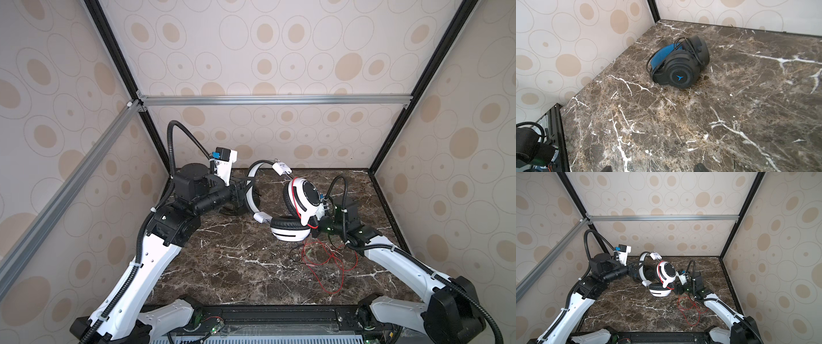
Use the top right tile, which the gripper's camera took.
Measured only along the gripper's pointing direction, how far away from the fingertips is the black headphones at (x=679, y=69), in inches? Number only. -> 10.0
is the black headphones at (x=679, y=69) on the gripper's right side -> Yes
